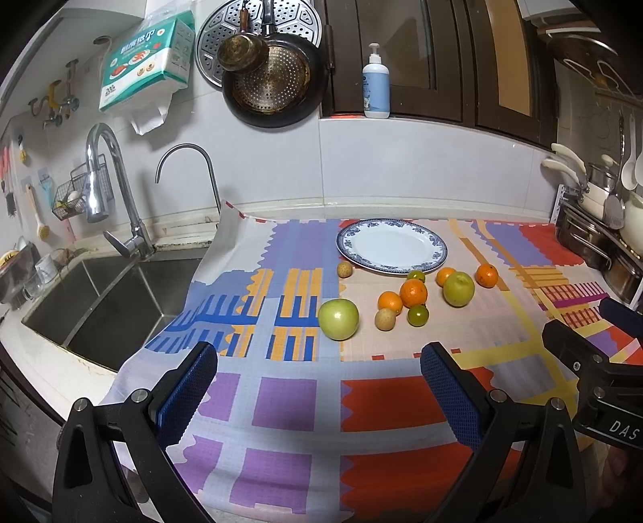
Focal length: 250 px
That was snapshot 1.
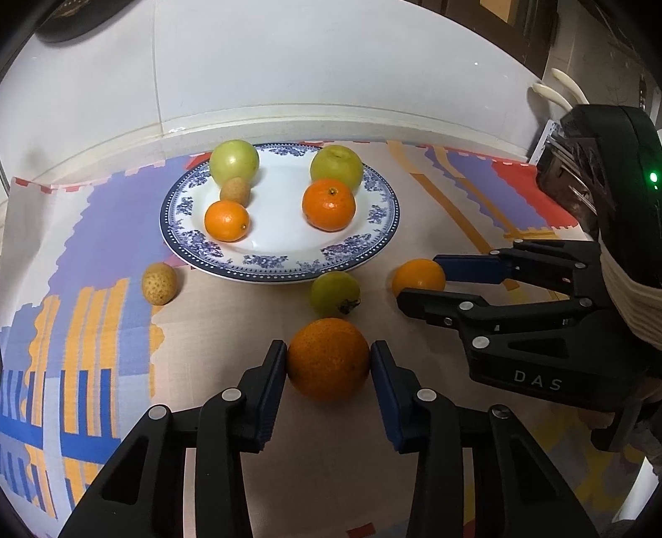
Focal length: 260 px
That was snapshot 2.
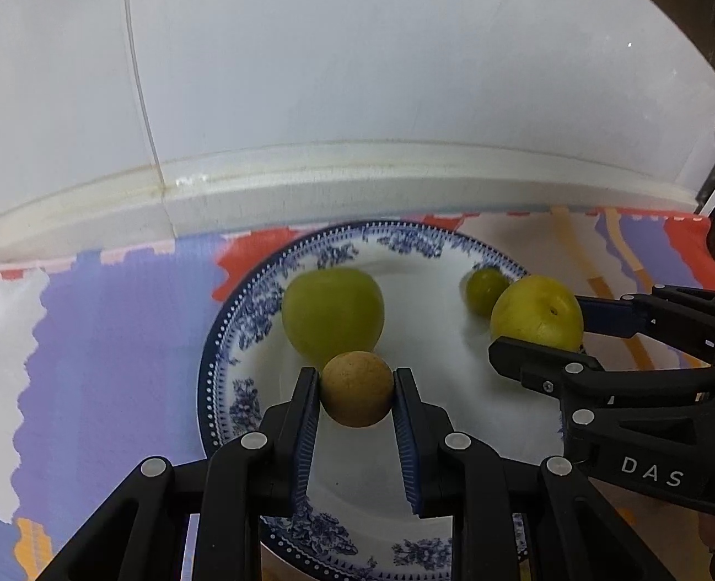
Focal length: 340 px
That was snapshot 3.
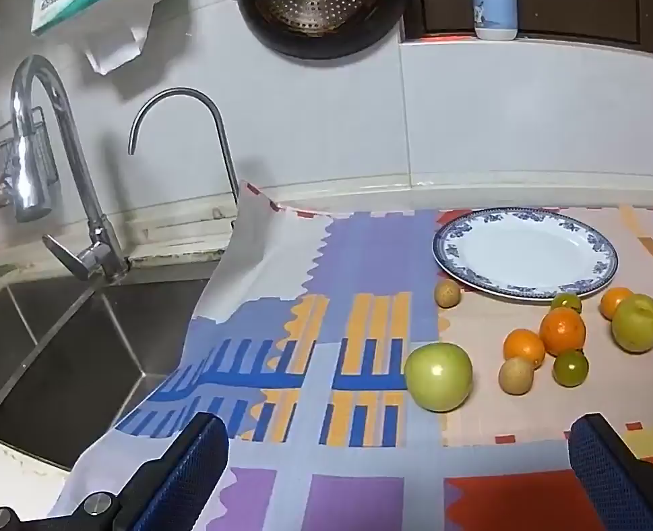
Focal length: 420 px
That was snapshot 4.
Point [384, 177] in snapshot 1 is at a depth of 52.5 centimeters.
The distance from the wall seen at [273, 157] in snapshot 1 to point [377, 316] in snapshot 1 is 42.1 centimeters.
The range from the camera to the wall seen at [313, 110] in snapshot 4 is 55.1 centimeters.
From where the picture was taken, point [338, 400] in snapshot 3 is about 10.3 centimeters away.
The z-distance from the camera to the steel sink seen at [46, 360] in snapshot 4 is 50.4 centimeters.
